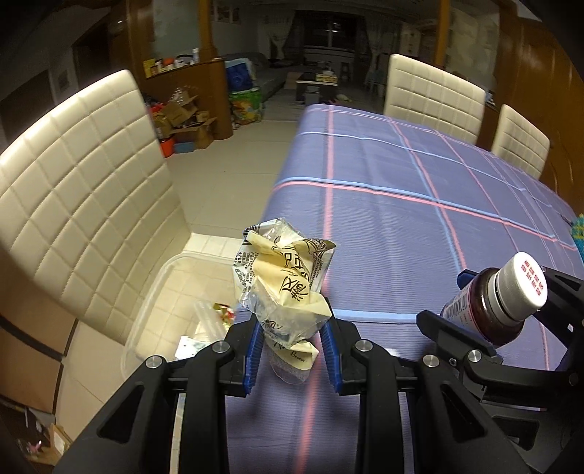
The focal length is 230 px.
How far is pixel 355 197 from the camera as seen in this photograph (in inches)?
10.15

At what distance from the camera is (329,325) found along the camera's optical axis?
0.315 feet

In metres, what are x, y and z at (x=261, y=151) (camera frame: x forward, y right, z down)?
(1.862, -0.276, -0.851)

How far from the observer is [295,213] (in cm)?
23.8

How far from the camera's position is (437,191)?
280 millimetres

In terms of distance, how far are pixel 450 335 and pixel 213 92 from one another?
2.33m

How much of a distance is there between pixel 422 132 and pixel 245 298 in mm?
585

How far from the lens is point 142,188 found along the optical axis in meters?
0.39

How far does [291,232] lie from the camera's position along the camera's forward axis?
12.4 cm

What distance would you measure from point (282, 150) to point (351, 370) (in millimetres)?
2025

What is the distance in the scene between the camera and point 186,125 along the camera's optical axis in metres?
1.76

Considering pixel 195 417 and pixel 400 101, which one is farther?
pixel 400 101

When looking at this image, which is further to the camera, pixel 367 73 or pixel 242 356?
pixel 367 73

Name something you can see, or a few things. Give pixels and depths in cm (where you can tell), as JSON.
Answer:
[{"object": "cream padded chair", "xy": [84, 190]}, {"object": "clear plastic bin", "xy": [176, 292]}, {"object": "purple plaid cloth", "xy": [420, 205], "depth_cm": 25.6}]

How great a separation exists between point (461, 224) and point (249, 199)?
4.381 ft

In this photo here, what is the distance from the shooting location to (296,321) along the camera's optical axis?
9.3 centimetres

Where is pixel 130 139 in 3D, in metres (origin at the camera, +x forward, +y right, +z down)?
(0.321, -0.320, -0.214)

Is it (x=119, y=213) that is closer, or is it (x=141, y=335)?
(x=141, y=335)
